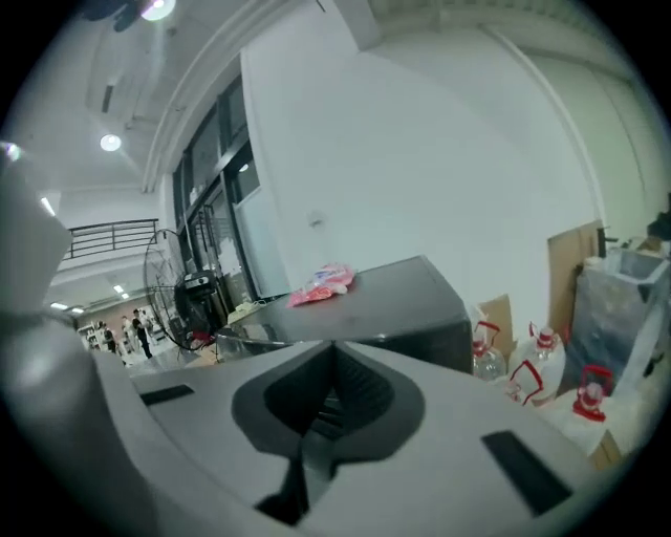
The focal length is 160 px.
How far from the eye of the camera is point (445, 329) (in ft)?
0.429

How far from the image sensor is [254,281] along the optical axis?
6.154 feet

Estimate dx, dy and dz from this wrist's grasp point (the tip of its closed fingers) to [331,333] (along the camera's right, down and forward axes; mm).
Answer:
(2, 35, 88)

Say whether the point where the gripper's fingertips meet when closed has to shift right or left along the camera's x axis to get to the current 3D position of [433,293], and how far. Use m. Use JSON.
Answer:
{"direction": "right", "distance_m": 0.153}

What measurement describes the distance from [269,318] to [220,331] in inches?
6.58

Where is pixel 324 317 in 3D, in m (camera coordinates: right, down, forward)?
(-0.020, 0.094, 0.276)

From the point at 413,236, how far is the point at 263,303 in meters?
1.545

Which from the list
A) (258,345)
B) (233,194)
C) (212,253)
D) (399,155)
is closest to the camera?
(258,345)

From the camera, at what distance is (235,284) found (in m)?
2.056

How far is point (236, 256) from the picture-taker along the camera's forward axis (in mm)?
1935

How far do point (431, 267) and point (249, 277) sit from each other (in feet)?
6.530

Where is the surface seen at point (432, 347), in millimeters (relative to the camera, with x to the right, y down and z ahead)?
(99, 85, 136)

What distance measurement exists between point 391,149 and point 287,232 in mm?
871

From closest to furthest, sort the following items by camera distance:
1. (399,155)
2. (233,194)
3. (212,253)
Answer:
(399,155) < (233,194) < (212,253)

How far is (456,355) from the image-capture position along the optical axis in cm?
12.7

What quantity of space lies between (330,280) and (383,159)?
0.765 m

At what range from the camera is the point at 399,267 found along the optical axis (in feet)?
1.606

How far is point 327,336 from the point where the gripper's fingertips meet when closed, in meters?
0.086

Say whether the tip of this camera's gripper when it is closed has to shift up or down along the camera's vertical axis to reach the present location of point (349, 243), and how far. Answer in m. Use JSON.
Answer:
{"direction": "up", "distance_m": 0.181}

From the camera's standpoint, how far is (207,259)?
2.318 metres

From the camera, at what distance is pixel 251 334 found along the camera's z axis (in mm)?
294

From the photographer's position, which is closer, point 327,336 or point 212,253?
point 327,336

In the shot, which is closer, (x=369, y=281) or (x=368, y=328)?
(x=368, y=328)

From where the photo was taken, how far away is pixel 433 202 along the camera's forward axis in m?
0.721

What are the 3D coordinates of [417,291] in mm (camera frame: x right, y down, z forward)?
(136, 44, 244)

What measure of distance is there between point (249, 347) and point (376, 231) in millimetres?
811

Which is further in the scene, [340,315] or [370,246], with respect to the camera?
[370,246]
